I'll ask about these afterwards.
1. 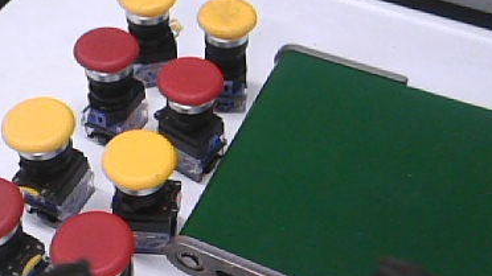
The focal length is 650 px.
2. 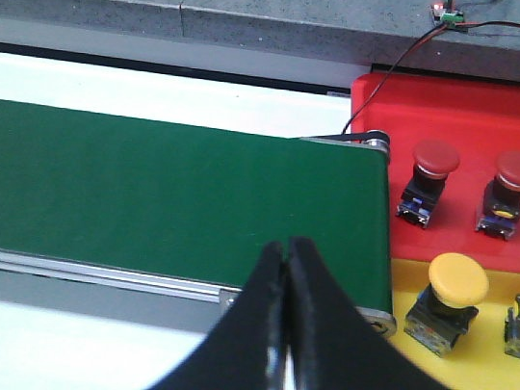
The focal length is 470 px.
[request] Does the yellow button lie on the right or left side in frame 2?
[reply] Right.
